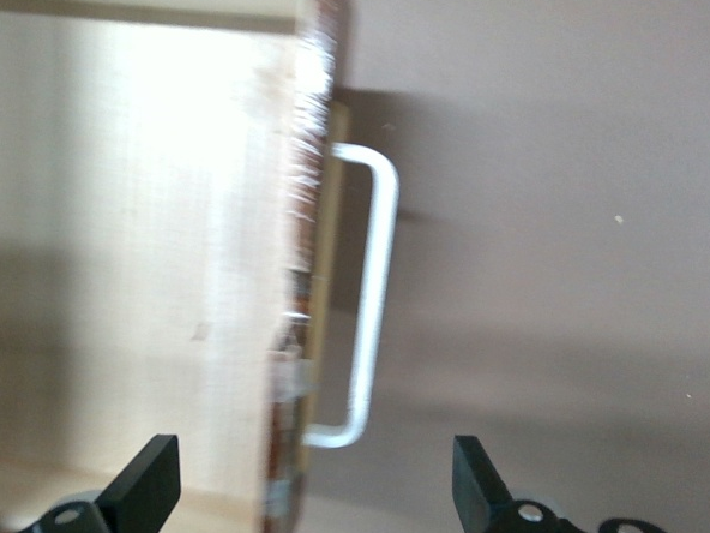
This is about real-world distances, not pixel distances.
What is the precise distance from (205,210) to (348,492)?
0.286 metres

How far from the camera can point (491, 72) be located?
0.353 meters

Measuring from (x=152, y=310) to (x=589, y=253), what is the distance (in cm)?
31.6

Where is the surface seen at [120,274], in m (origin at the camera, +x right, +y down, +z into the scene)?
(-0.151, 0.005, 0.294)

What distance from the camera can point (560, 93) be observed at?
0.346 metres

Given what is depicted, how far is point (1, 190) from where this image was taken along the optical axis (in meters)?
0.288

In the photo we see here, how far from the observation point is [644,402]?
1.182 ft

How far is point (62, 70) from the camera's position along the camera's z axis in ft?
0.900

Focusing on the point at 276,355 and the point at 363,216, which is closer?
the point at 276,355

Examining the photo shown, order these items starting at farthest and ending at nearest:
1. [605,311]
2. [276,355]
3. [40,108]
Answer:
[605,311]
[40,108]
[276,355]

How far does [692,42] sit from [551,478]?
0.342 metres

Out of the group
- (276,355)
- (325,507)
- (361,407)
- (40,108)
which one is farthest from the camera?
(325,507)

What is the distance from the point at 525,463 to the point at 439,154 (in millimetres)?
263

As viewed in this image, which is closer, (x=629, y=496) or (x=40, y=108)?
(x=40, y=108)

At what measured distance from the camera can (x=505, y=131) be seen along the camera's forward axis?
0.356m

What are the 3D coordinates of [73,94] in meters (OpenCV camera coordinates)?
(-0.170, -0.104, 0.277)

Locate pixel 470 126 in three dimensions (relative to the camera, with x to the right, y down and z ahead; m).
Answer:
(0.089, -0.107, 0.360)

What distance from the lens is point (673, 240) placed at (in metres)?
0.343

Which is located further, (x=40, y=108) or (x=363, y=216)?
(x=363, y=216)

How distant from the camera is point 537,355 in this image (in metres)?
0.371

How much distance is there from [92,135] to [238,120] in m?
0.092

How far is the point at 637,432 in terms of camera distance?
36.4cm

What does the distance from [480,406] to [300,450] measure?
19.0 cm
